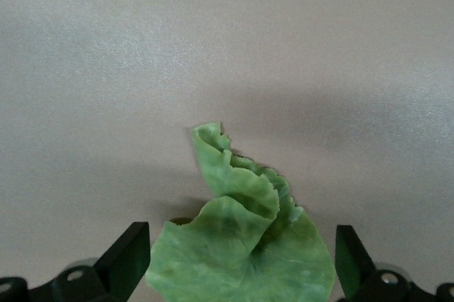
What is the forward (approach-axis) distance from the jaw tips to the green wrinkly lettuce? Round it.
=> 2 cm.
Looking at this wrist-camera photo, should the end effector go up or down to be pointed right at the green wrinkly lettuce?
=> Down.
